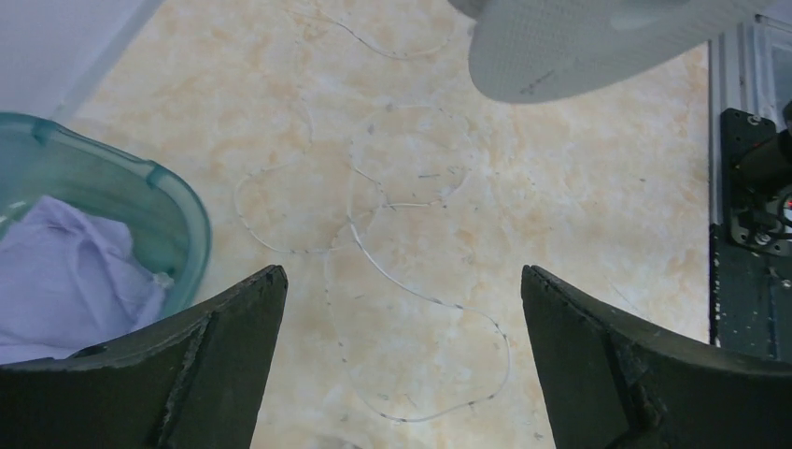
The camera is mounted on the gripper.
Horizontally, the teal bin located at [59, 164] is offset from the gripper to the left.
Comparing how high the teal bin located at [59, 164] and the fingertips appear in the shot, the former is higher.
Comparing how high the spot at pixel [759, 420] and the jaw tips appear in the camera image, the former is lower.
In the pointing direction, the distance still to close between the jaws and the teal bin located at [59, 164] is 0.17 m.
